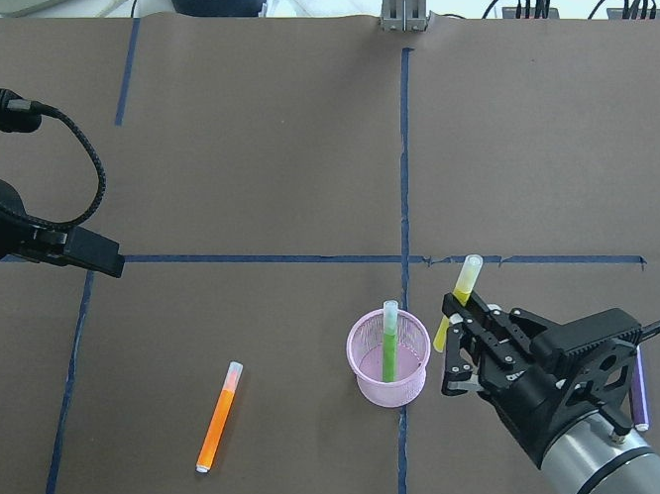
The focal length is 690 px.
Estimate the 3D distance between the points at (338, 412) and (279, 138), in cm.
40.7
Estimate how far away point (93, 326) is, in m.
0.859
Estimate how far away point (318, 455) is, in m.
0.807
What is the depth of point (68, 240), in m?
0.564
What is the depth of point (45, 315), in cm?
86.2
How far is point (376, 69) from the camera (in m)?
1.008
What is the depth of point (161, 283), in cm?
88.7
